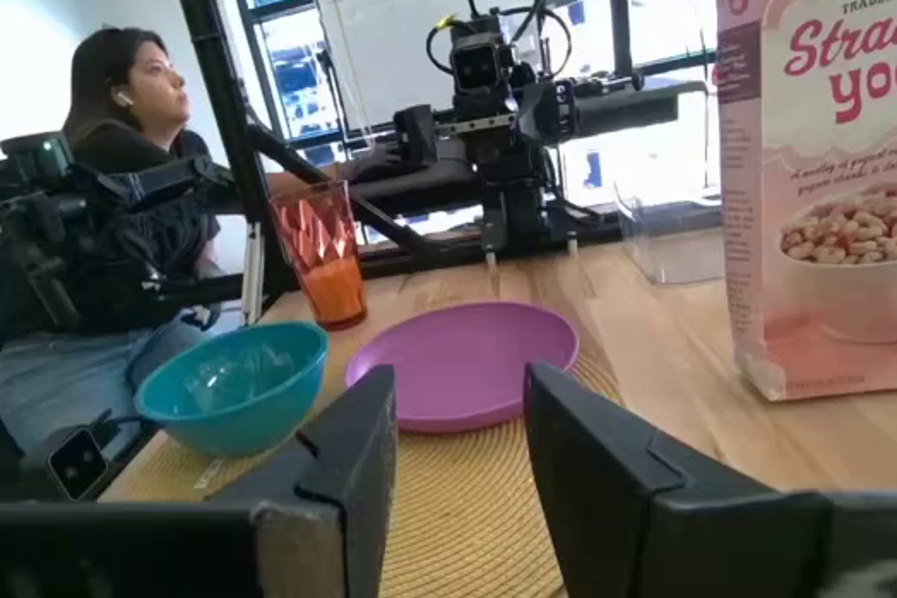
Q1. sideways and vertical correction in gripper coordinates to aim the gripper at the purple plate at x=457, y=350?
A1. 0.032 meters right; 0.174 meters down.

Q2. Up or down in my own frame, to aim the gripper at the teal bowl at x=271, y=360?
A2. Down.

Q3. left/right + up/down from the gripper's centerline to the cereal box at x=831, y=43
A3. 0.204 meters right; 0.076 meters up.

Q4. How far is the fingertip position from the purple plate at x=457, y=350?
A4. ~0.407 meters.

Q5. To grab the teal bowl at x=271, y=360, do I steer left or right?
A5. Left.

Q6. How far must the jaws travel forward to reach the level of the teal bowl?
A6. ~0.353 meters.

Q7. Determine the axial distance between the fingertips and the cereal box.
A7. ~0.214 meters.

